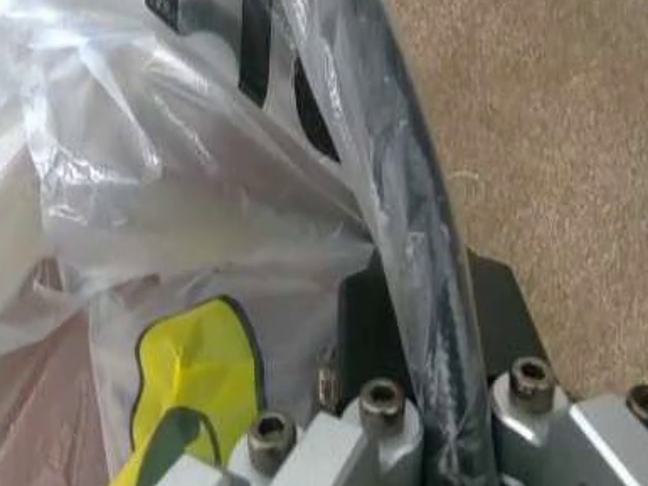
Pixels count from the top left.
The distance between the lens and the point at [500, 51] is 42.8 centimeters.
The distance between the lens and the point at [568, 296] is 38.1 centimeters.
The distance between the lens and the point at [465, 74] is 43.9 centimeters.
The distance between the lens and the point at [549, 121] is 40.4 centimeters.
